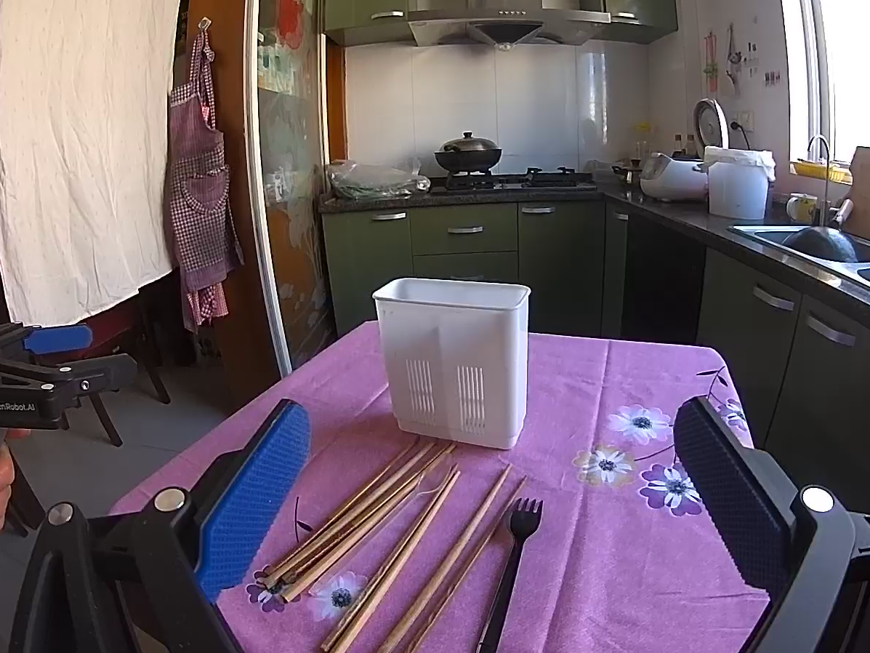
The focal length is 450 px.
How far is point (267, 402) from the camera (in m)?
0.518
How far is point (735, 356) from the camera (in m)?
0.962
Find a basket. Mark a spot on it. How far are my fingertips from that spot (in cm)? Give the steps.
Where the fingertips would meet: pixel (489, 405), depth ≈ 12.9 cm
Basket: pixel (451, 339), depth ≈ 40.4 cm
Forward = object depth - fingertip depth = 40.4 - 12.9 = 27.5 cm
Right of the fingertips ≈ -3.2 cm
Down from the fingertips ≈ 1.5 cm
Total distance = sqrt(forward^2 + right^2 + down^2) = sqrt(27.5^2 + (-3.2)^2 + 1.5^2) = 27.7 cm
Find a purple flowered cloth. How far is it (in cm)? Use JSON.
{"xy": [633, 608], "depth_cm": 24.2}
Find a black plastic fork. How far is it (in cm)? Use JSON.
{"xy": [528, 513], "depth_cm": 33.4}
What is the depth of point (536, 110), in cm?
233.1
